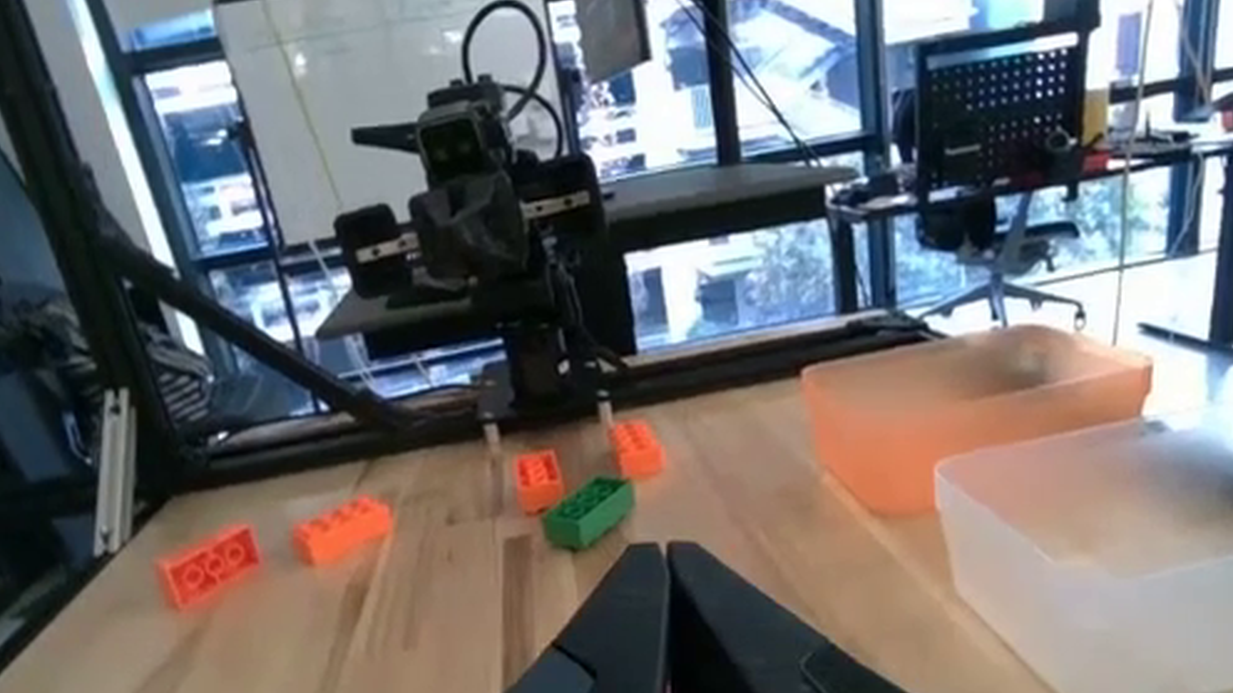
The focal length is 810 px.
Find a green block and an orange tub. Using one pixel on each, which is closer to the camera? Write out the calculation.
Green block: pixel (595, 507), depth ≈ 52.3 cm
Orange tub: pixel (883, 430), depth ≈ 47.0 cm
Comparison: 47.0 < 52.3
Closer to the camera: orange tub
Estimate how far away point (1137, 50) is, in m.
3.562
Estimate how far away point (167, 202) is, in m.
3.435
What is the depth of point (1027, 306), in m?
3.538
